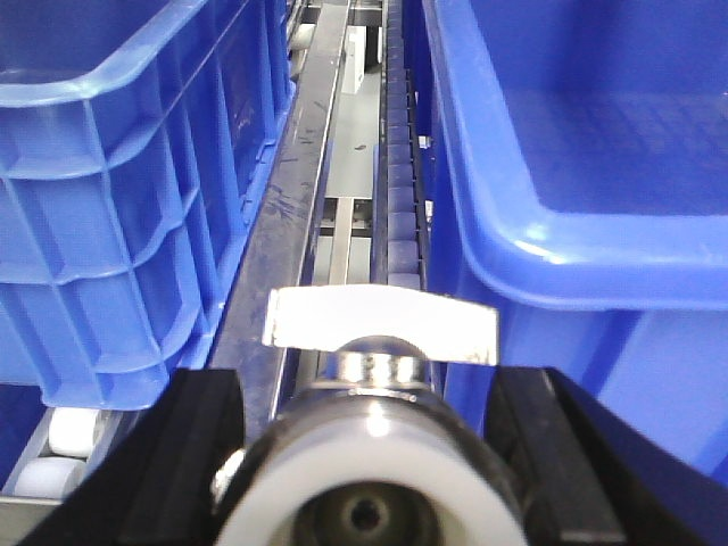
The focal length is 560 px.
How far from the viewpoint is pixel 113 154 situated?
21.1cm

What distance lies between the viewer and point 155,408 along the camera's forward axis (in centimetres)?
9.2

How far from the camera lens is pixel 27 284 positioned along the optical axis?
0.743 feet

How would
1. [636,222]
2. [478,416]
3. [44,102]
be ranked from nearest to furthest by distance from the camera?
[636,222], [44,102], [478,416]

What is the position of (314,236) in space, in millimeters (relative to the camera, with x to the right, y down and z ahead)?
(-35, -13, 392)

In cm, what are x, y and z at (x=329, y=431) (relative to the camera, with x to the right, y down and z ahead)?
(-0.5, 2.6, 8.2)

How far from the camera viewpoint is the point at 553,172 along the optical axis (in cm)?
45.0

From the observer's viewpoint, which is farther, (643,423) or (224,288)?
(224,288)

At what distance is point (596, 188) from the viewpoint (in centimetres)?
43.6

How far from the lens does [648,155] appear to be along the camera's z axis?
0.469 m

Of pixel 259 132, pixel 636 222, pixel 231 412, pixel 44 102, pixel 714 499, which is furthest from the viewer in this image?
pixel 259 132

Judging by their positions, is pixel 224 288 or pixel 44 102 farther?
pixel 224 288

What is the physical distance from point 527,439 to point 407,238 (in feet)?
1.082

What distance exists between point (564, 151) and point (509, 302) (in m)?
0.347

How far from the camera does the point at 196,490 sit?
7.5 cm

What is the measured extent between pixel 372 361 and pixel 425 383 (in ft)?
0.036

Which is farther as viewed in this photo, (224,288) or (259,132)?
(259,132)

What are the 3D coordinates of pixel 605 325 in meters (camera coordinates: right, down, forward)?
(0.075, 0.022, 0.173)

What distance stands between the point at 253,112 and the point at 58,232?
273mm

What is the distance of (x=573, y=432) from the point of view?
0.290ft

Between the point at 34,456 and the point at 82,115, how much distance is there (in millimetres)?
240

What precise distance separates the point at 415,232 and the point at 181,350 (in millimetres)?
194

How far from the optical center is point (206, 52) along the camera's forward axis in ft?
0.983
